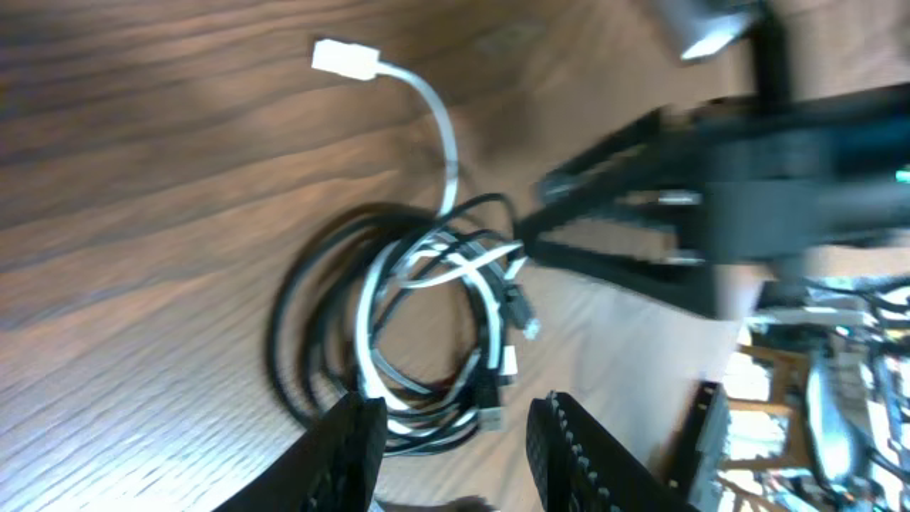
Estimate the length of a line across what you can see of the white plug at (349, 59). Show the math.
Physical span ≈ 3.3 cm
Endpoints: (313, 52), (377, 66)
Span in pixels = √((377 - 313)² + (66 - 52)²) = 66 px
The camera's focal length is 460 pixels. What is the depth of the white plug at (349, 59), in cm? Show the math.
Depth = focal length · physical span / span in pixels = 460 · 3.3 / 66 = 23.0 cm
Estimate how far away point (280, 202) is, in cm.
19.8
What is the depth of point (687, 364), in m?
0.518
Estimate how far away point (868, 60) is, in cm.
58.2
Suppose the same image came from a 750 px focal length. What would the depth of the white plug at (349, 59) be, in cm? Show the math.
Depth = focal length · physical span / span in pixels = 750 · 3.3 / 66 = 37.5 cm
